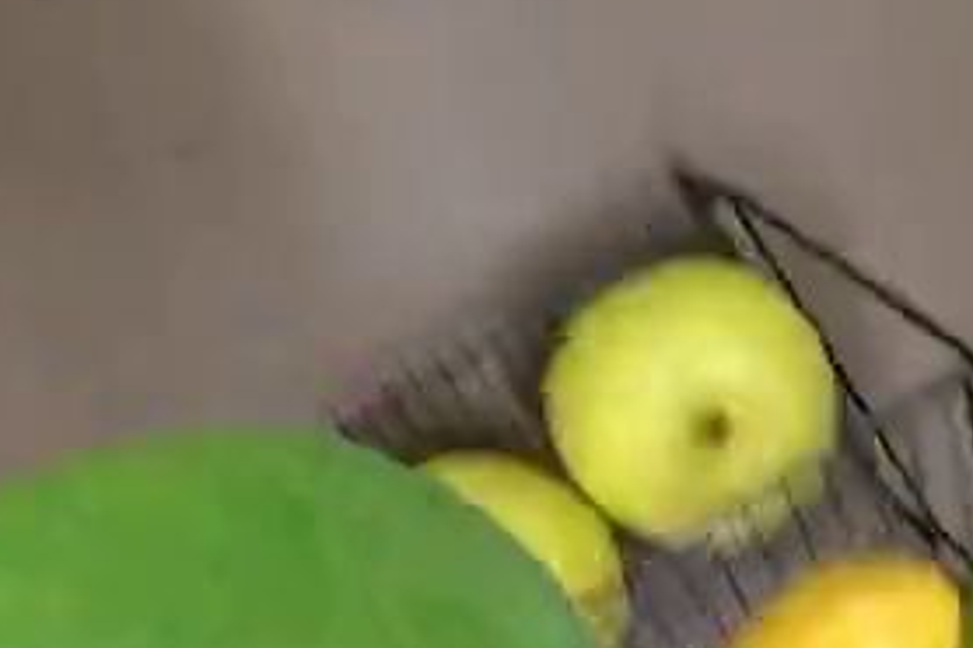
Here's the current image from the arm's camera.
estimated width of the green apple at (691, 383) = 10.6 centimetres
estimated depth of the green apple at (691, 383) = 49.8 centimetres
